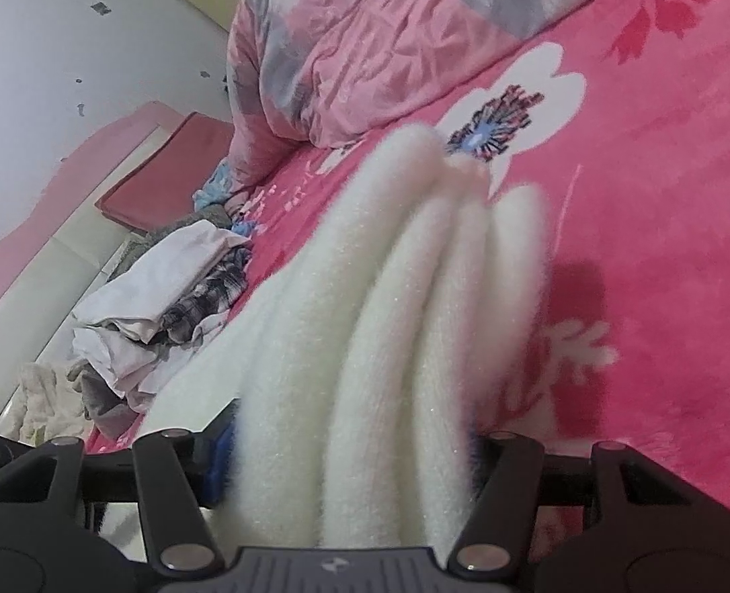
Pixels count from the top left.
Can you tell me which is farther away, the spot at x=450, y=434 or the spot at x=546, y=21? The spot at x=546, y=21.
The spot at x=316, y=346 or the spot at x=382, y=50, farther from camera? The spot at x=382, y=50.
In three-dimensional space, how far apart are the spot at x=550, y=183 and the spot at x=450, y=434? 0.237 metres.
